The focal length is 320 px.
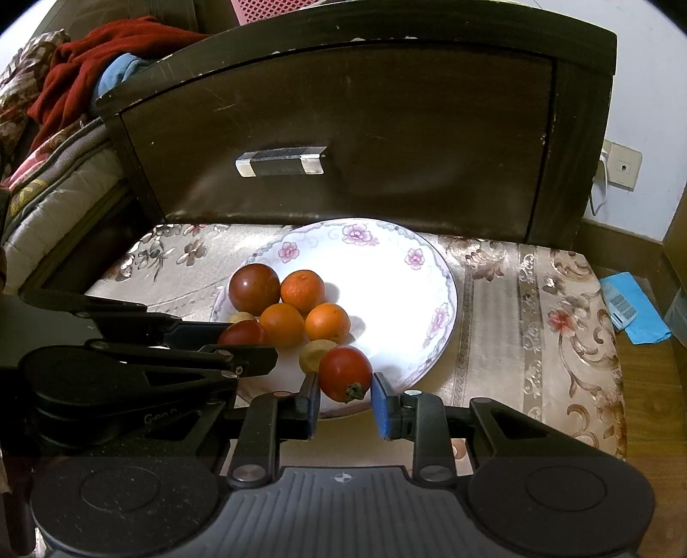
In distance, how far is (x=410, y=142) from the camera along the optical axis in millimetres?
225

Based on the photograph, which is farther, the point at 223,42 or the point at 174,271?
the point at 174,271

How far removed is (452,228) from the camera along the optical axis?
10.67 inches

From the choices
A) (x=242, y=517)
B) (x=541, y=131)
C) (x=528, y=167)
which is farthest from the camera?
(x=528, y=167)

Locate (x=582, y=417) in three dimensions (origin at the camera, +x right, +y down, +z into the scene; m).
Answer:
(0.154, 0.075, 0.155)

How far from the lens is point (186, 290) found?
0.998ft

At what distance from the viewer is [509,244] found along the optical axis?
9.95 inches

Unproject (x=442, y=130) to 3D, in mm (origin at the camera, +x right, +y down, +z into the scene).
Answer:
(73, -130, 208)

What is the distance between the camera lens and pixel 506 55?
145 mm

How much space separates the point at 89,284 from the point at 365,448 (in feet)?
1.359

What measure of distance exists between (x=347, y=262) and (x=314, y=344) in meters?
0.097

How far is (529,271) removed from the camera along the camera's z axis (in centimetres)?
23.9

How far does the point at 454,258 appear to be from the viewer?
0.857ft

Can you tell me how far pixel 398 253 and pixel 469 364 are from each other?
0.105m

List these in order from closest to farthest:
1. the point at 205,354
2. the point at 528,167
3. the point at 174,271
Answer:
the point at 205,354, the point at 528,167, the point at 174,271

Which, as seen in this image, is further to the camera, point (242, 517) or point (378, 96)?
point (378, 96)

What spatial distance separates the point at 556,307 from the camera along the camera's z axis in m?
0.212

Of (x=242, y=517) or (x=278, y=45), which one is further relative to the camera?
(x=278, y=45)

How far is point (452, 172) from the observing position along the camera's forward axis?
9.12 inches

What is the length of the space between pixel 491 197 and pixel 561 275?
92 mm

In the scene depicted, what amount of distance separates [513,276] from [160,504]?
0.272 m

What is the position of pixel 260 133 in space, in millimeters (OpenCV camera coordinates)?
(-79, -156, 257)

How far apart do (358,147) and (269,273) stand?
0.127m
